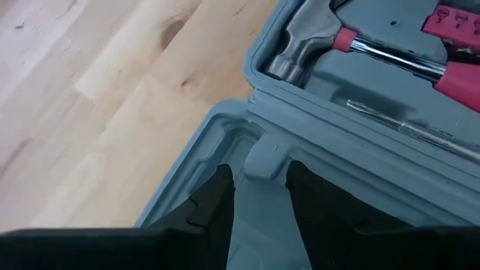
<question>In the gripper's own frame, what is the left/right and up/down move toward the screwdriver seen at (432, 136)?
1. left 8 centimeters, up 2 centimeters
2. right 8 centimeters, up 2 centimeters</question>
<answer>2. right 8 centimeters, up 2 centimeters</answer>
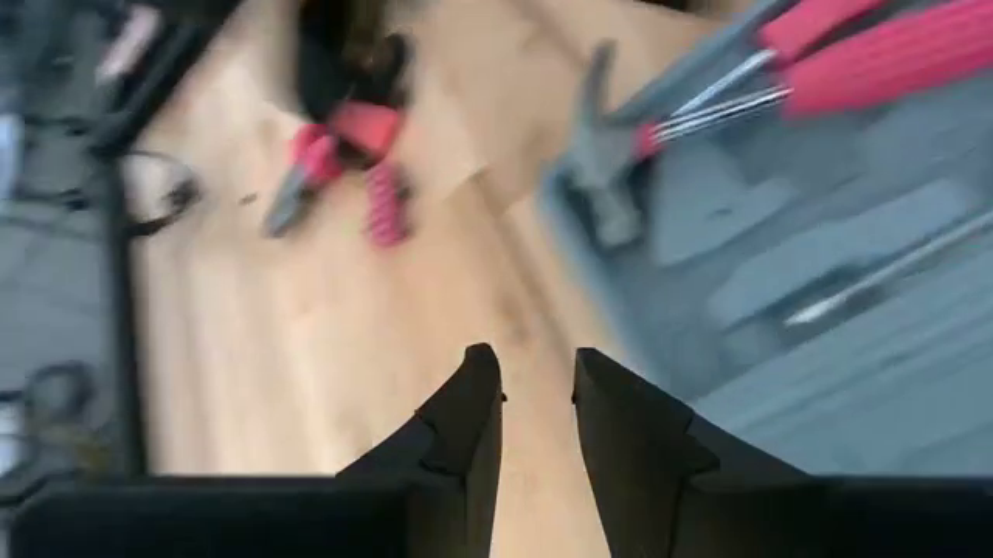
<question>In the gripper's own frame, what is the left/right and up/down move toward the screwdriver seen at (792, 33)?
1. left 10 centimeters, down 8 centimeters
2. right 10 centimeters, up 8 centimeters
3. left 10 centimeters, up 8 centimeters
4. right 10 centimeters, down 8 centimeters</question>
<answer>2. right 10 centimeters, up 8 centimeters</answer>
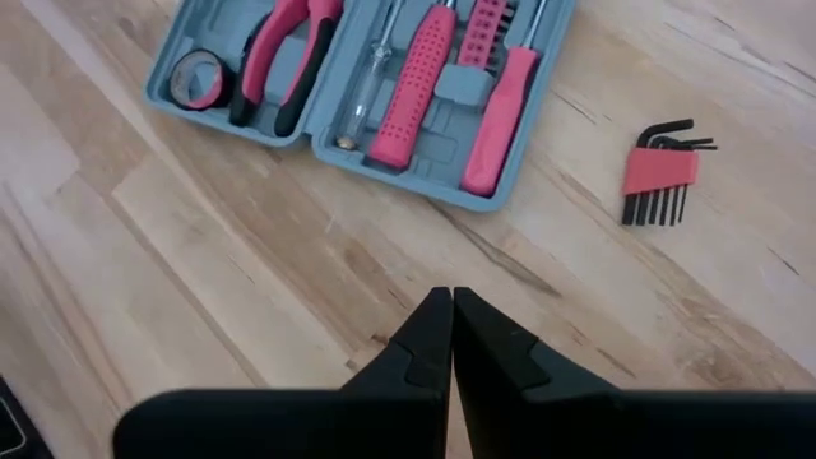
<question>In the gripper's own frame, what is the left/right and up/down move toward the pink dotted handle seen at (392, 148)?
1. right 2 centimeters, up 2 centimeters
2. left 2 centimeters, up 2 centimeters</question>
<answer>2. left 2 centimeters, up 2 centimeters</answer>
